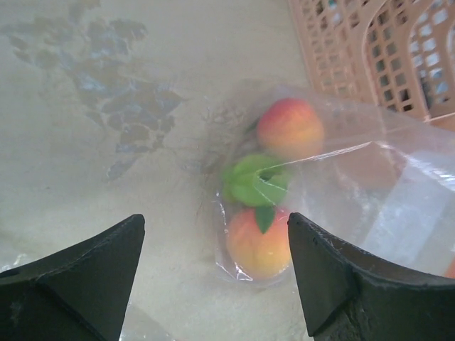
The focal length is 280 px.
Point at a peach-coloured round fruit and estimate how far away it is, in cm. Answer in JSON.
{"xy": [289, 128], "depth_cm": 28.0}
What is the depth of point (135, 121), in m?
0.289
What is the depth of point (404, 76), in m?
0.344
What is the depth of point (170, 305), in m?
0.284
